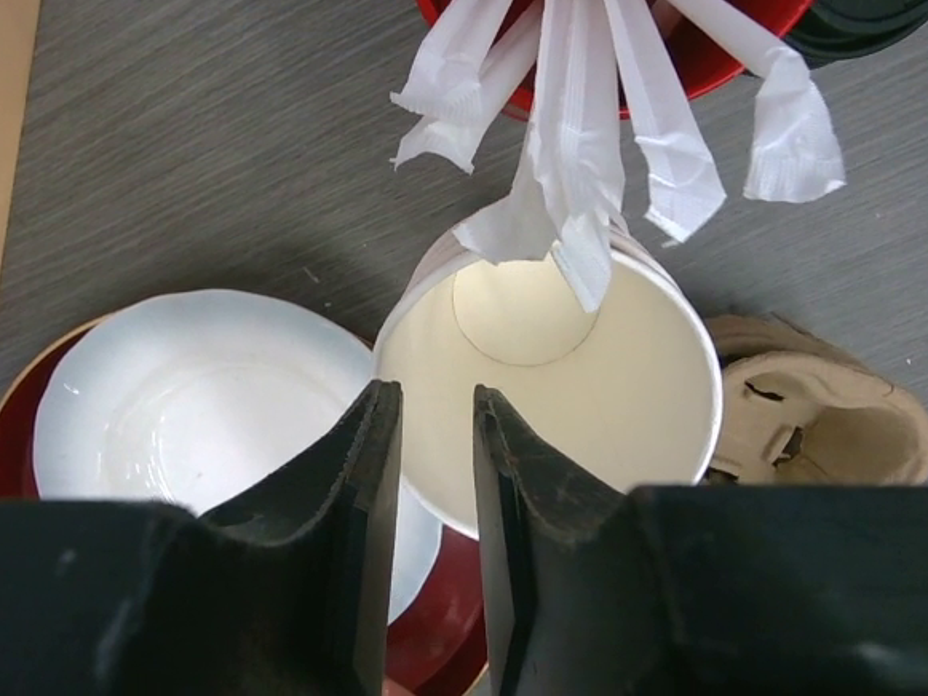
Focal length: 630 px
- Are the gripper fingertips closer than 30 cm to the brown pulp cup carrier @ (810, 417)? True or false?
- true
